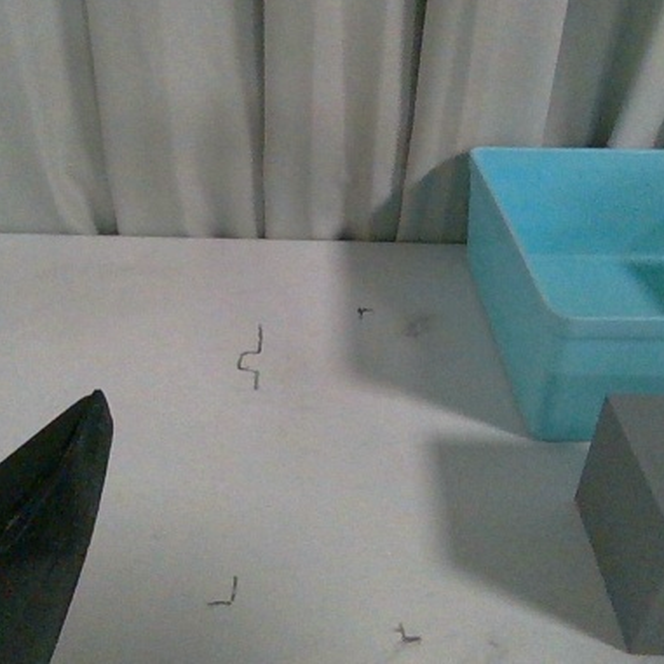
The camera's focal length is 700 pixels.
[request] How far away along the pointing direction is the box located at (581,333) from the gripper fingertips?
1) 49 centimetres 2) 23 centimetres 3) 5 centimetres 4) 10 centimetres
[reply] 2
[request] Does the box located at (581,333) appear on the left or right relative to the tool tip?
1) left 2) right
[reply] 2
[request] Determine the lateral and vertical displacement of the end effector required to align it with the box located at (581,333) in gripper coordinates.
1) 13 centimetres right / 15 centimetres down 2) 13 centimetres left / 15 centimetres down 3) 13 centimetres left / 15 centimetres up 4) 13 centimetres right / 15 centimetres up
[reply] 1
